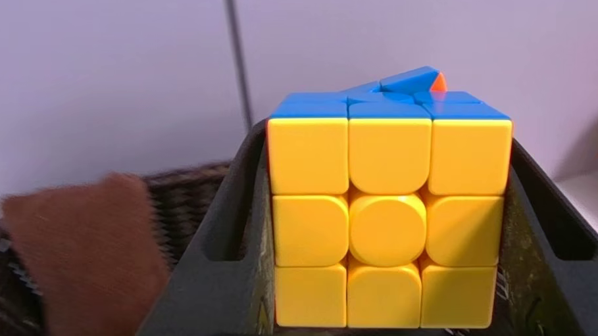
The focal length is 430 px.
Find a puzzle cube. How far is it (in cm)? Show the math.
Location: (389, 222)
Endpoints: (349, 231), (426, 229)
Span in the image = sqrt((426 - 349)^2 + (231 - 229)^2) = 77 px
True span ≈ 2.1 cm
Distance = focal length * true span / span in the image = 430 * 2.1 / 77 = 11.7 cm
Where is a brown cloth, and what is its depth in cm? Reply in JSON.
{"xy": [89, 267], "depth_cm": 21.1}
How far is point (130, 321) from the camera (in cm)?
22.1
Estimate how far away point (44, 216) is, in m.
0.212
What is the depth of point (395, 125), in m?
0.106
